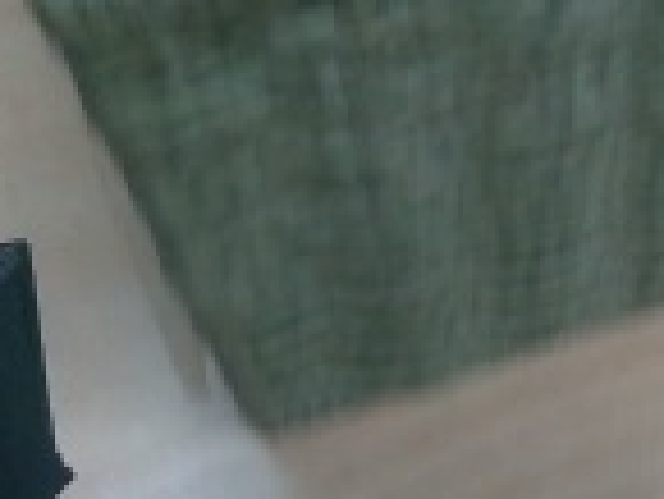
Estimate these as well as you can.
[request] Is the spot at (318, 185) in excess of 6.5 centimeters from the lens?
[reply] yes
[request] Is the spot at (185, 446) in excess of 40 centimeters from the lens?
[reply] no
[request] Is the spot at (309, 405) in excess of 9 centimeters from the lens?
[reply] yes
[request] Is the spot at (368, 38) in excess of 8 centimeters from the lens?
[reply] yes
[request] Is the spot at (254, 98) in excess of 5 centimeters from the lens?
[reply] yes
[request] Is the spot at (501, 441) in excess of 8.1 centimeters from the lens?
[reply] yes
